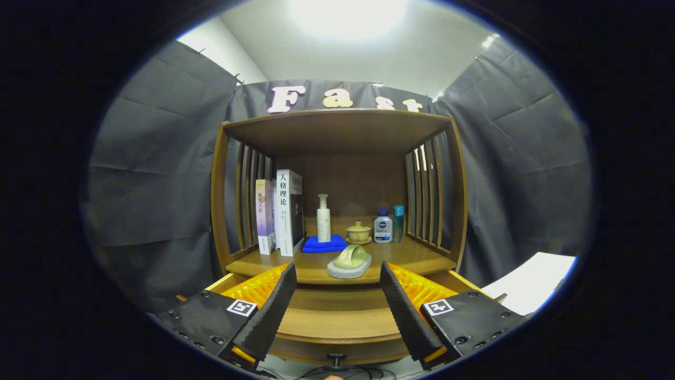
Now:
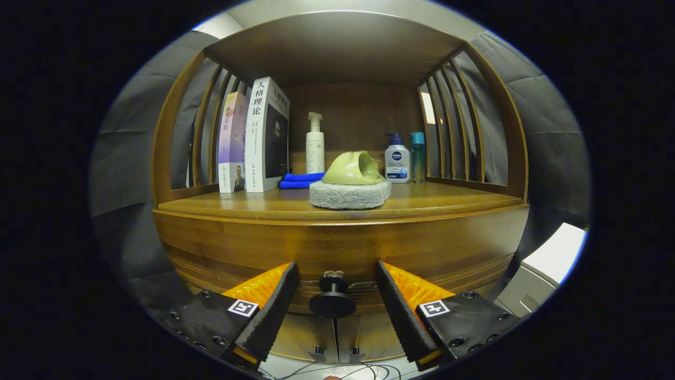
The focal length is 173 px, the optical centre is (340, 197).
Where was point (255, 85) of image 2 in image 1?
[278, 176]
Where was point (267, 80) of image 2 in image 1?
[287, 173]
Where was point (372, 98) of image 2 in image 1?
[366, 169]
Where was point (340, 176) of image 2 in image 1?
[341, 264]
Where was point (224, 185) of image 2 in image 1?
[264, 250]
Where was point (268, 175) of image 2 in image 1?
[294, 244]
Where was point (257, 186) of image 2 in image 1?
[288, 252]
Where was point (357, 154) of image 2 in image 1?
[352, 249]
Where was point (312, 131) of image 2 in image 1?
[321, 208]
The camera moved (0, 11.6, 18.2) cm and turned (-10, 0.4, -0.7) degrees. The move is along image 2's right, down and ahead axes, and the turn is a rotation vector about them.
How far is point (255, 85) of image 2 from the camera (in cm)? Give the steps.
Match in image 1: (278, 176)
Lens distortion: too large to triangulate
Depth by eye ≈ 24.3 cm
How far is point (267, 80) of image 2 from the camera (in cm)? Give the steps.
Match in image 1: (287, 173)
Lens distortion: too large to triangulate
Depth by eye ≈ 24.3 cm
